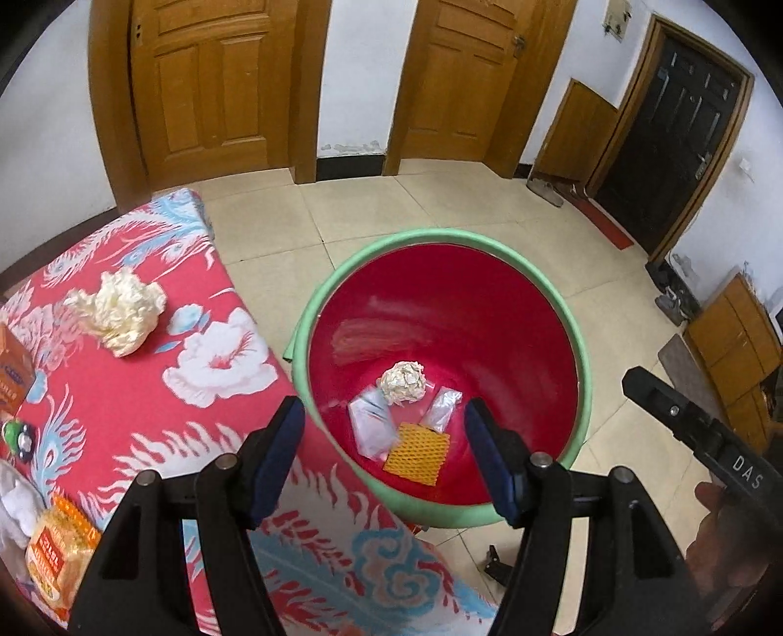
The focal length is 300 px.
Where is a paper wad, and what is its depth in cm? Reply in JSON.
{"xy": [403, 382], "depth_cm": 41.5}
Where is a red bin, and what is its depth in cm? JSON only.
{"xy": [538, 313], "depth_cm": 26.9}
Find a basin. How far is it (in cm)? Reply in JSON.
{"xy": [582, 371], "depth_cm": 21.5}
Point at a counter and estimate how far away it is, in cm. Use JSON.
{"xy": [162, 420], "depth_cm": 12.1}
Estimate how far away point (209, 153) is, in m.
1.12
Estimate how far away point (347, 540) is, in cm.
10.7
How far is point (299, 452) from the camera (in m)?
0.13
